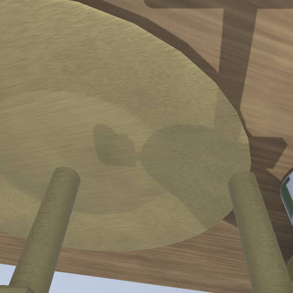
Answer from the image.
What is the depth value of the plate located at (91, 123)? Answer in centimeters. 15.7cm
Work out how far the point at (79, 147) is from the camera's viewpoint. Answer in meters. 0.175m
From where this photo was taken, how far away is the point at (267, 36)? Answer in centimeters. 11.4cm
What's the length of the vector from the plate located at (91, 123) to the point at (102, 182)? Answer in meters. 0.066m
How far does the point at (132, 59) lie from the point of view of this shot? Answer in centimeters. 11.0cm
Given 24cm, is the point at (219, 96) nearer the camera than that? Yes
